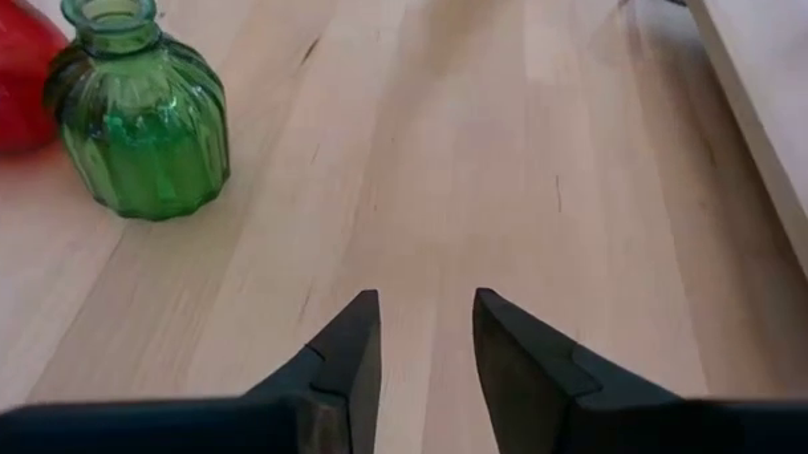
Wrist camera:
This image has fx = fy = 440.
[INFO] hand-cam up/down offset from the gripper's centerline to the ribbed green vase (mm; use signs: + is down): -39
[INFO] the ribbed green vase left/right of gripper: left
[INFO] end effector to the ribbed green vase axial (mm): 66
